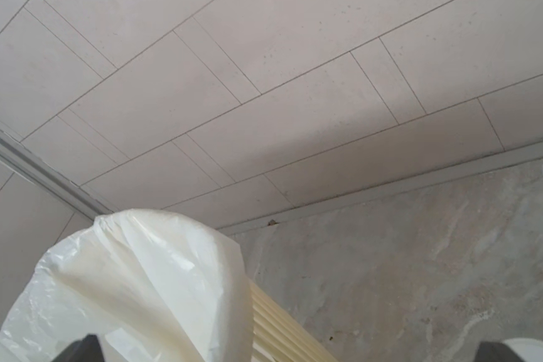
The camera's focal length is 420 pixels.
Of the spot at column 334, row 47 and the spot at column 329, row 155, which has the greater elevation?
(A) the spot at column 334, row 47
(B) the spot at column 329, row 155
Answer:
A
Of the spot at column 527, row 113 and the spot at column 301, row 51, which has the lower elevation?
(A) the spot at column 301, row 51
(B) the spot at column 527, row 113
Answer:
B
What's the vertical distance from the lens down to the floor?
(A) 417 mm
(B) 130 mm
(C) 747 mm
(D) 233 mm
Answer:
A
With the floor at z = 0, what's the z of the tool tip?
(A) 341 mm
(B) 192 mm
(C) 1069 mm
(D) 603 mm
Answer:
A
